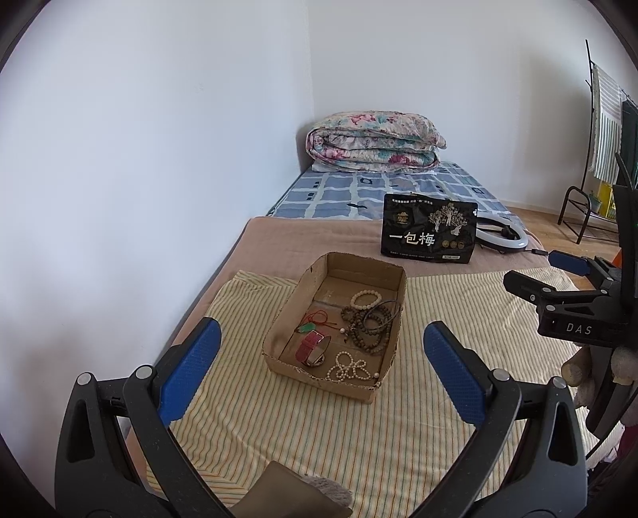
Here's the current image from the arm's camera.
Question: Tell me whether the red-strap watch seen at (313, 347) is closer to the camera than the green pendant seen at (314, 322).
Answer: Yes

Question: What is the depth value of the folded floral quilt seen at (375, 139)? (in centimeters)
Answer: 114.6

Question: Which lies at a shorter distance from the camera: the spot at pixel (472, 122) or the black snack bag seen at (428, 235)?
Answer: black snack bag seen at (428, 235)

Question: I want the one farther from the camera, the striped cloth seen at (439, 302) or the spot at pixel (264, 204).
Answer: spot at pixel (264, 204)

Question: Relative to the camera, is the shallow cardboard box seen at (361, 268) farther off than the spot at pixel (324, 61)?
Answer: No

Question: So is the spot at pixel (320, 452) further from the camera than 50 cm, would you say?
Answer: No

